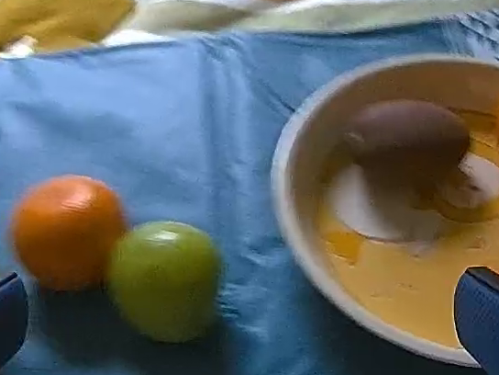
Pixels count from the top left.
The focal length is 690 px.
the green fruit at <162, 278> width estimate: 5 centimeters
viewer distance to the orange fruit at <66, 221>: 31 centimeters
front-most of the bowl, the green fruit at <162, 278>: The green fruit
